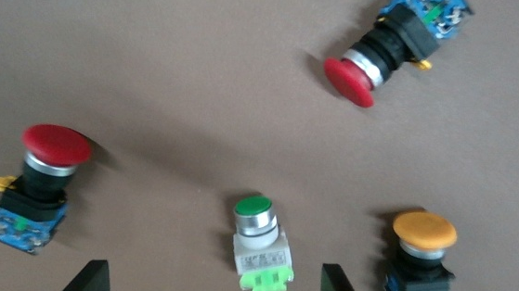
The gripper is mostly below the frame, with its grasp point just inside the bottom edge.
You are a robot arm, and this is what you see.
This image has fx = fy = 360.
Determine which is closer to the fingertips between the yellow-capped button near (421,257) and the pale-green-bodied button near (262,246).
the pale-green-bodied button
